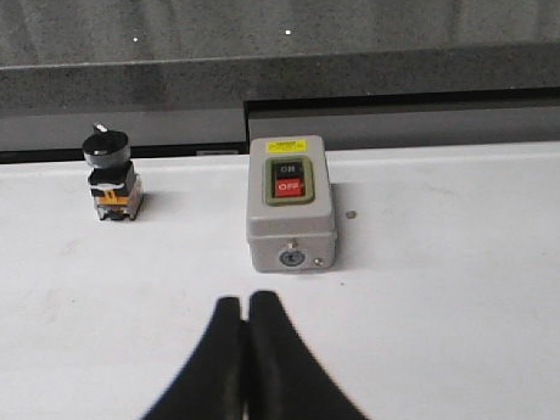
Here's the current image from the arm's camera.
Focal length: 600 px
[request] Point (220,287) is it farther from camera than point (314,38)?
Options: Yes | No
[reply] No
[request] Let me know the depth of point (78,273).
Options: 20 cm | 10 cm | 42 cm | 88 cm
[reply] 42 cm
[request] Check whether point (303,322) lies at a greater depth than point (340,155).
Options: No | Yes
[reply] No
